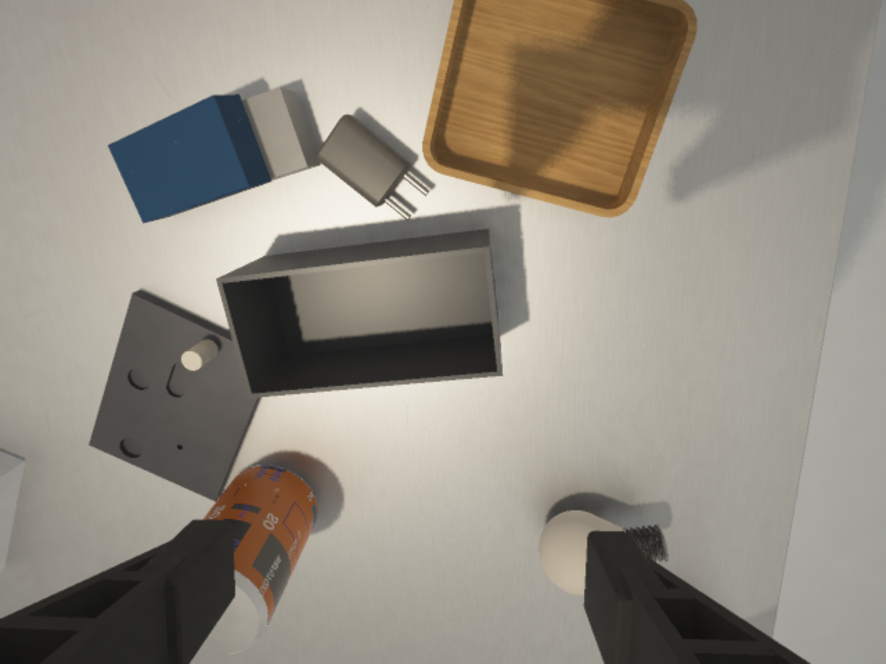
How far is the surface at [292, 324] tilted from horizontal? Around 0 deg.
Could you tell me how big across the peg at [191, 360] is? Around 1.4 centimeters.
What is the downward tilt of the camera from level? Around 70 deg.
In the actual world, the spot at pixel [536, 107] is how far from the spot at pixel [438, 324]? Around 14.9 centimeters.
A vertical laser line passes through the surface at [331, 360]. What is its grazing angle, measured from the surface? Around 0 deg.
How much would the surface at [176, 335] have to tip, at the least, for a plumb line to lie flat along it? Around 90 deg.
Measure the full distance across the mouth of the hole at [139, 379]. Around 1.7 centimeters.
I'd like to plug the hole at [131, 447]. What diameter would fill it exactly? Around 1.8 centimeters.
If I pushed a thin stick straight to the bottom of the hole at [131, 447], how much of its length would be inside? Around 0.5 centimeters.
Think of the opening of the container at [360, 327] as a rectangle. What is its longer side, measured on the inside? Around 14.8 centimeters.
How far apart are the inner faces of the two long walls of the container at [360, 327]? Around 6.9 centimeters.
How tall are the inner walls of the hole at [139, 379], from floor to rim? Around 0.4 centimeters.
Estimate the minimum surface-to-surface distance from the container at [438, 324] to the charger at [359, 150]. Around 1.3 centimeters.
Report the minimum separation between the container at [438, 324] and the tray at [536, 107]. Around 2.7 centimeters.
